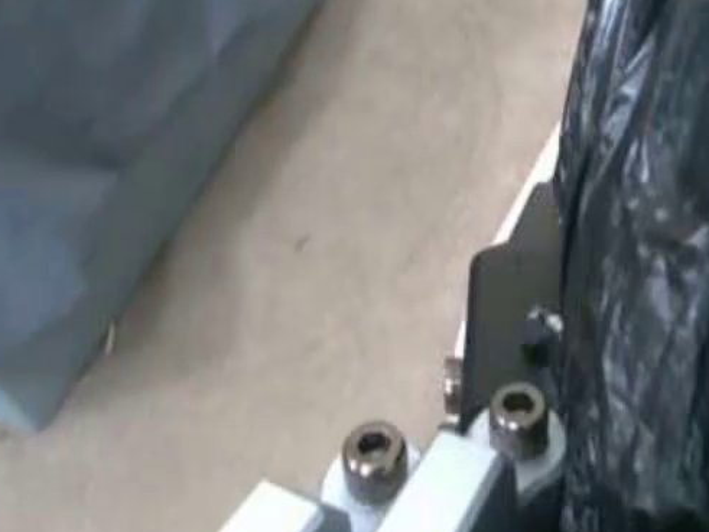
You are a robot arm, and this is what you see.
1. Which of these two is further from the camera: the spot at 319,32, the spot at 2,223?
The spot at 319,32
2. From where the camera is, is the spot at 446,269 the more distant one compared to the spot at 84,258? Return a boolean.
True
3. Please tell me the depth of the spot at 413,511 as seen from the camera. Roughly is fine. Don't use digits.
Three inches
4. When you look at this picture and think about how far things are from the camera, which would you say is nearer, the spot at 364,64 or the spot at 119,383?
The spot at 119,383
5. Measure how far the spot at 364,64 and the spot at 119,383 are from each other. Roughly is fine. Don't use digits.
Thirteen inches
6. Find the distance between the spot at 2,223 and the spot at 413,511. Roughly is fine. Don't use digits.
Seventeen inches
